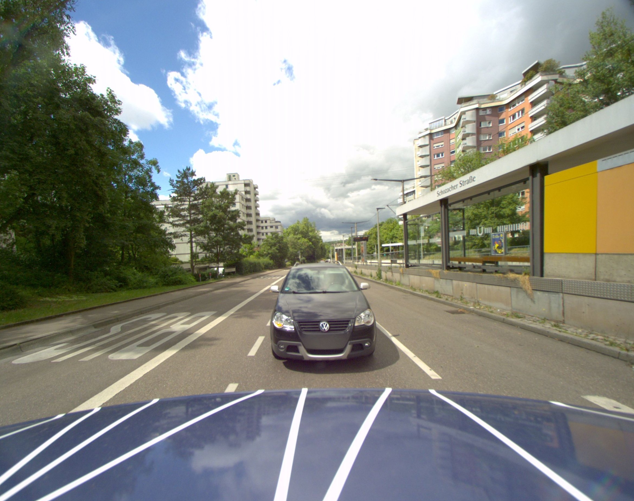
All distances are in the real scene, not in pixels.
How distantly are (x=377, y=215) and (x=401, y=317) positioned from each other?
1134cm

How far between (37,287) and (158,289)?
5364mm

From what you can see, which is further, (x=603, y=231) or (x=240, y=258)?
(x=240, y=258)

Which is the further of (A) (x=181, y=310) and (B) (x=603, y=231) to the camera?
(A) (x=181, y=310)

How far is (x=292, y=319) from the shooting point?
11.7 ft

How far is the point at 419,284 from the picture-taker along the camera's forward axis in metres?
11.0

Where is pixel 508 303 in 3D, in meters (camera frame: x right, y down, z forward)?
(4.62, 1.30, 6.21)

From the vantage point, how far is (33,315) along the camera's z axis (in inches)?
291

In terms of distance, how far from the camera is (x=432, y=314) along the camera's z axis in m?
7.32

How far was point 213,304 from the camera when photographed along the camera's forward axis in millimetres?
9746

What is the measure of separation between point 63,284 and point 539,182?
1969cm

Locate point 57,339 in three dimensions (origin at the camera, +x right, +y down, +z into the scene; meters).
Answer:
(-5.78, 1.98, 5.11)

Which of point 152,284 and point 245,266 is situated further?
point 245,266

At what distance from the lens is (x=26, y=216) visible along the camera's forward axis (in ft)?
29.0

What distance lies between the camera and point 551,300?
5.15 meters

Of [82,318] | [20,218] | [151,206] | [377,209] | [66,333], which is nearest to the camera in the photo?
[66,333]

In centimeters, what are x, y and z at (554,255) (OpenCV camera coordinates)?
(463, 11, 509)

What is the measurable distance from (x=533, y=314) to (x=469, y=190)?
365 cm

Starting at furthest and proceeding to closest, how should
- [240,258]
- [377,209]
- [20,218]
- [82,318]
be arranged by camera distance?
[240,258]
[377,209]
[20,218]
[82,318]

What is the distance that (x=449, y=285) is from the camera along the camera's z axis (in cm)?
872

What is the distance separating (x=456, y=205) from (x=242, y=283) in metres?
16.1

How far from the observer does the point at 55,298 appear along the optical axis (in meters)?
11.2

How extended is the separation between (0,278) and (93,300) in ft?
13.9
